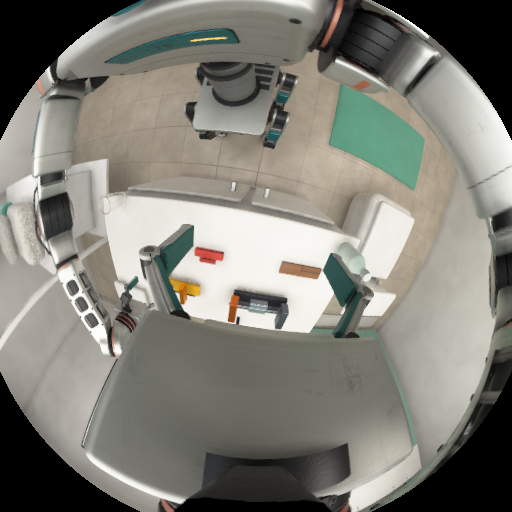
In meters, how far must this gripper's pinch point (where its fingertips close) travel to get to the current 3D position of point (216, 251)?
0.43

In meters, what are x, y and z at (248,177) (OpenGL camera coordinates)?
(-0.054, 0.564, -1.127)

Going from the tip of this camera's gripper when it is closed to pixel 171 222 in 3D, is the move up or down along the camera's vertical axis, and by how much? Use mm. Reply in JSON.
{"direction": "up", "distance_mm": 111}

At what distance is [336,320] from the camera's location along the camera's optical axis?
1.80 metres

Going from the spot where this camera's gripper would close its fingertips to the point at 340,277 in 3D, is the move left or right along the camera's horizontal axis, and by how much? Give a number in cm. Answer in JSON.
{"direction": "right", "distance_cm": 7.2}

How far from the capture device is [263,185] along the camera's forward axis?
115.3 cm

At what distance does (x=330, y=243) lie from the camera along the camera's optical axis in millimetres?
561

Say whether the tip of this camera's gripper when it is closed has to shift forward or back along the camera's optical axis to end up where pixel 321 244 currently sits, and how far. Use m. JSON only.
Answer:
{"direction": "forward", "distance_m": 0.392}

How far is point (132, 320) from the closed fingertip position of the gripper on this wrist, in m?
0.42

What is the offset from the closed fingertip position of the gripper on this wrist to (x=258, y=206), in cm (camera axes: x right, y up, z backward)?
(0.3, 17.9, -44.8)

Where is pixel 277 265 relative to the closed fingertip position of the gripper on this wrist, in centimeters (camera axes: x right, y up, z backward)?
(7.1, -4.2, -44.0)

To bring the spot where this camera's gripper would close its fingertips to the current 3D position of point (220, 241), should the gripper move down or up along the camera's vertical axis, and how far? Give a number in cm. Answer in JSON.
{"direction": "up", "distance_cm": 4.2}

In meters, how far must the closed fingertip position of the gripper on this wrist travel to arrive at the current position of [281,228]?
0.39

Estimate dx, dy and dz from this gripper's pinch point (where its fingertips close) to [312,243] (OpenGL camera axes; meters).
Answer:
(0.189, 0.036, -0.392)

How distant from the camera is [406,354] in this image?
4.175 ft

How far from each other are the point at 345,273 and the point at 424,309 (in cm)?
232.8

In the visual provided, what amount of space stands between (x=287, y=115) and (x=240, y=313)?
0.91 meters

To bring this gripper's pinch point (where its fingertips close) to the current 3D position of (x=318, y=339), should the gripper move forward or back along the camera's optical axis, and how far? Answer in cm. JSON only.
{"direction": "back", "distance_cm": 11.9}

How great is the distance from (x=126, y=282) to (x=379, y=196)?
151.7cm

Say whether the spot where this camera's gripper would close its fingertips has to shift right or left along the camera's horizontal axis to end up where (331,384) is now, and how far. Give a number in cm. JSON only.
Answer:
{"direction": "right", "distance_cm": 1.6}
